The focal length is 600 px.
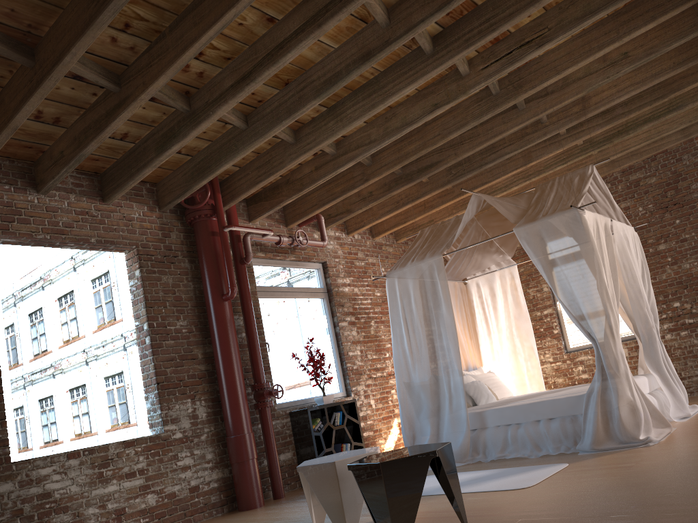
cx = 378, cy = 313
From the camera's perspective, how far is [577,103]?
6447 mm

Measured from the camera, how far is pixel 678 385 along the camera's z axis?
6.30 metres

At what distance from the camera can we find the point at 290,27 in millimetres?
4108

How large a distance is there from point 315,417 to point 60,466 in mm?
2797

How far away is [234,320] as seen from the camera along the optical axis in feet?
21.4

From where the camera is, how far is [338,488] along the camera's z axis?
371cm

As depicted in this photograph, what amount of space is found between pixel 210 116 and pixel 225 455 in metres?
3.26

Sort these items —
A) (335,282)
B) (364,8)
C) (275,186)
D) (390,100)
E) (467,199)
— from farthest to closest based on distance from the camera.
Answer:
1. (467,199)
2. (335,282)
3. (275,186)
4. (390,100)
5. (364,8)

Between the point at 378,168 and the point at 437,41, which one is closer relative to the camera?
the point at 437,41

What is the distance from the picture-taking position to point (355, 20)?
438 centimetres

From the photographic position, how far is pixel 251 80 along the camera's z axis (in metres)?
4.36

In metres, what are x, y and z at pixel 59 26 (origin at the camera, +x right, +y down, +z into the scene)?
(-1.95, -1.75, 3.67)

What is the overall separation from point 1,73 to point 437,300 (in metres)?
4.10

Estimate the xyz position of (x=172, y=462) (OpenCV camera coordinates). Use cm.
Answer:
(-191, 137, 555)

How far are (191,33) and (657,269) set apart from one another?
676 centimetres

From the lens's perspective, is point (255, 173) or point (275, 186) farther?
point (275, 186)

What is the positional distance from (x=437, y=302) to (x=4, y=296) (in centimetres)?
3416

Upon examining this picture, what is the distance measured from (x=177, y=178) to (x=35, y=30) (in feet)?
7.29

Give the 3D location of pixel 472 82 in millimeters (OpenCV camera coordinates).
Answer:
(802, -2010, 5234)

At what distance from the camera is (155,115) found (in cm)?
494

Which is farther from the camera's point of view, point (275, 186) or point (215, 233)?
point (275, 186)

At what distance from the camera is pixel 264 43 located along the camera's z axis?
168 inches

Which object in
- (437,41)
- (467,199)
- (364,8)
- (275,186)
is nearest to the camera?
(364,8)
